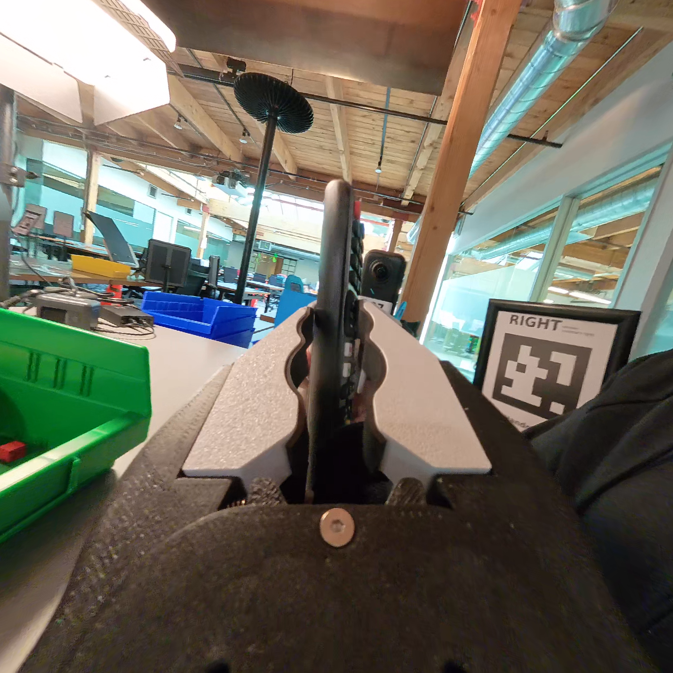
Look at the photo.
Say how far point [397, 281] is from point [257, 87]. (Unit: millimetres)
1643 millimetres
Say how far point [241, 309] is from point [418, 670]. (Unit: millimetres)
901 millimetres
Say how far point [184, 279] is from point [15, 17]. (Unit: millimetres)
1794 millimetres
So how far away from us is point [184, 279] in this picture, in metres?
2.095 metres
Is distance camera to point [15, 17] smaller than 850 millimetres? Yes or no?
Yes
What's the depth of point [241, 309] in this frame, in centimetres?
87.5 centimetres
